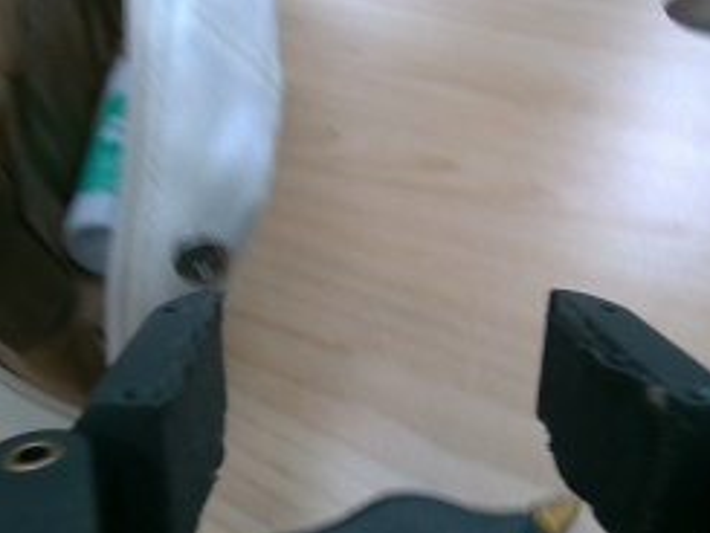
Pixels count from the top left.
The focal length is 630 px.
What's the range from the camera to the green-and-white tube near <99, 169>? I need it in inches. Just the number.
8.2
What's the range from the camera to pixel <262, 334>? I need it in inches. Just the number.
7.8
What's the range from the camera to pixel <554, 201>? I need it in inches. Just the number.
9.3
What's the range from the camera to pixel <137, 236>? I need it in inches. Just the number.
4.3
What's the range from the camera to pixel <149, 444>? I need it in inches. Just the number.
2.6
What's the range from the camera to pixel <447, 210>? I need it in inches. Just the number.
9.2
